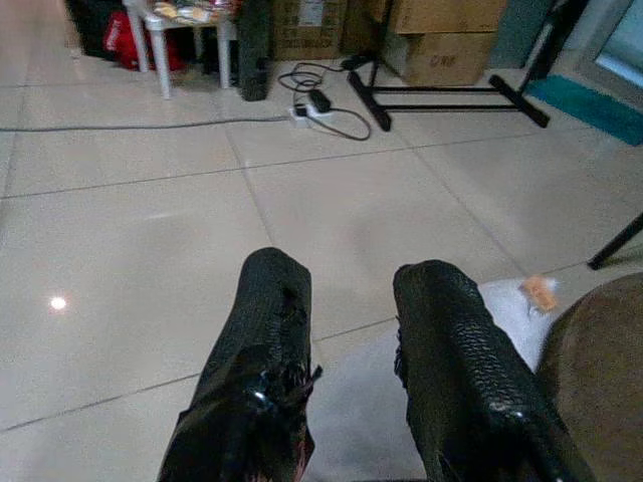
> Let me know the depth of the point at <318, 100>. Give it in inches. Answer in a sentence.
It's 50.7 in away.
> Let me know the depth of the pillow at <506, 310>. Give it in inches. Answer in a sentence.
It's 17.8 in away.
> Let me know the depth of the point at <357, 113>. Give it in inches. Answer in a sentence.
It's 54.7 in away.
